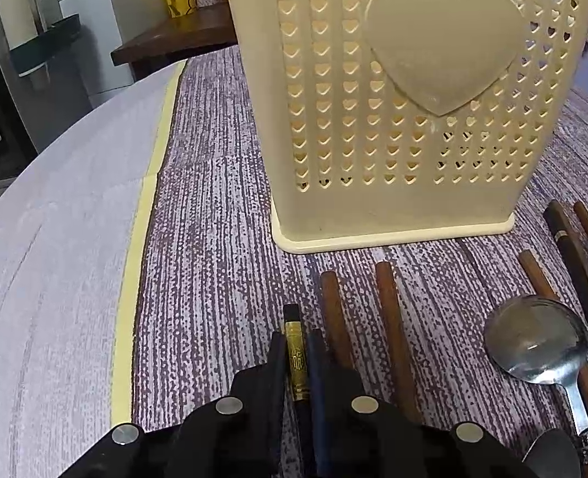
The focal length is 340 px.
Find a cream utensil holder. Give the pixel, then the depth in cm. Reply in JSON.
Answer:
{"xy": [398, 65], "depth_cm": 9.3}

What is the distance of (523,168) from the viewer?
0.418 ft

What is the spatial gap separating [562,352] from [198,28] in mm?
748

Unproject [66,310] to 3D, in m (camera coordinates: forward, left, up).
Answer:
(0.147, 0.120, -0.036)

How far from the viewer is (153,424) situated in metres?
0.109

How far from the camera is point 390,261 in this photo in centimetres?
15.2

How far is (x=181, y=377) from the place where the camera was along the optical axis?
0.122 m

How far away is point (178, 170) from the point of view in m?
0.212

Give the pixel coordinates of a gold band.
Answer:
[296,358]

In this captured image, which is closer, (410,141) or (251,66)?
(251,66)

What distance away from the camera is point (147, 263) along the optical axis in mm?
164

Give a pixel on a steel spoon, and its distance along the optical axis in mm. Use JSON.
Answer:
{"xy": [536, 341], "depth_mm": 106}

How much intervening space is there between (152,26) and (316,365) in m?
0.967

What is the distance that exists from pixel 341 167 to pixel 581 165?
22.6cm

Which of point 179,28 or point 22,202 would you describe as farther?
point 179,28

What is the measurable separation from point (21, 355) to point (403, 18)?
0.732ft

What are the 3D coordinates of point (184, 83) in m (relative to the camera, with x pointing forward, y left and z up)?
(0.306, 0.111, 0.159)

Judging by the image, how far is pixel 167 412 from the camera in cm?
11.2

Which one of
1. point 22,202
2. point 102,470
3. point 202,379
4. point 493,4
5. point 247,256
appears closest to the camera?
point 102,470

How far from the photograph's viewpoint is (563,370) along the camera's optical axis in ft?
0.306
